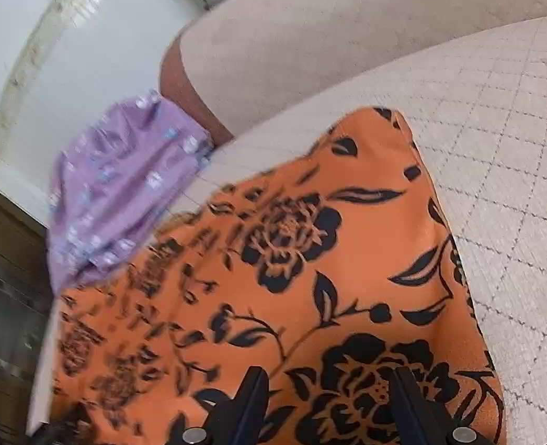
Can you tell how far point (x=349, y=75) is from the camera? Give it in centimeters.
43.7 centimeters
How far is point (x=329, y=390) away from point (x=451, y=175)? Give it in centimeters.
16.7 centimeters
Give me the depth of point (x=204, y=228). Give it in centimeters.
30.7 centimeters
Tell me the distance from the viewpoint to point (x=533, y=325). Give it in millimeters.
112 millimeters
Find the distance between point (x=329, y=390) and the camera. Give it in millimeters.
134 millimeters
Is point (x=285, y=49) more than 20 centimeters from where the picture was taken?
yes
